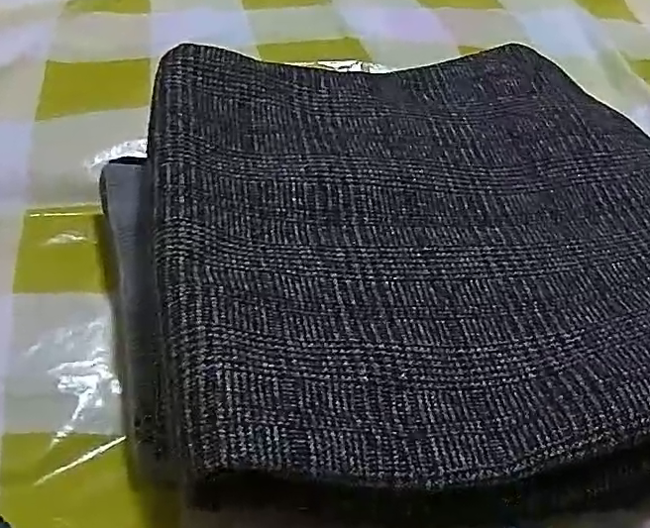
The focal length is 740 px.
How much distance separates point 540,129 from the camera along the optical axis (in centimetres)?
28.0

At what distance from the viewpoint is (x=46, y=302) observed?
0.242 meters

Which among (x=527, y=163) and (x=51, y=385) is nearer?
(x=51, y=385)

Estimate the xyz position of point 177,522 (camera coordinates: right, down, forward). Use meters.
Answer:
(-0.039, 0.068, 0.186)

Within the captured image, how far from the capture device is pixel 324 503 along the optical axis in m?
0.189

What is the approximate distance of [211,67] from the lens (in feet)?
0.910

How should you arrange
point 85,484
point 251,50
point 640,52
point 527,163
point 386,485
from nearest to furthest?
1. point 386,485
2. point 85,484
3. point 527,163
4. point 251,50
5. point 640,52

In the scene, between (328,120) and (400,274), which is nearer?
(400,274)

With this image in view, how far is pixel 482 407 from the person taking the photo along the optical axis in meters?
0.179

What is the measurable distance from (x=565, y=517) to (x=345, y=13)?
327 mm

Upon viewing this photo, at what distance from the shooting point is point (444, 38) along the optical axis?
0.415 m

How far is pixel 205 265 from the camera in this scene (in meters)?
0.199

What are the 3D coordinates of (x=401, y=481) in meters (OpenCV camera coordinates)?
(0.018, 0.048, 0.161)

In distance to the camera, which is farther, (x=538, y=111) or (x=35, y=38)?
(x=35, y=38)

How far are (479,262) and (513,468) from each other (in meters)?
0.072

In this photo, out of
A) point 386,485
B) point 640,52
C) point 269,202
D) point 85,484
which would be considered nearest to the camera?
point 386,485

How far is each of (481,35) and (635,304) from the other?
0.857 ft

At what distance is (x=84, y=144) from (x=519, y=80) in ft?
0.620

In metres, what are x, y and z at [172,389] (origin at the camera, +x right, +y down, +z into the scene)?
(-0.035, 0.029, 0.168)

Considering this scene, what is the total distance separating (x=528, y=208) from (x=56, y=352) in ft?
0.530

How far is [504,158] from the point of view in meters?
0.265

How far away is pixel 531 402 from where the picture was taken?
181mm

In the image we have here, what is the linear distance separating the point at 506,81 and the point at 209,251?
6.58 inches
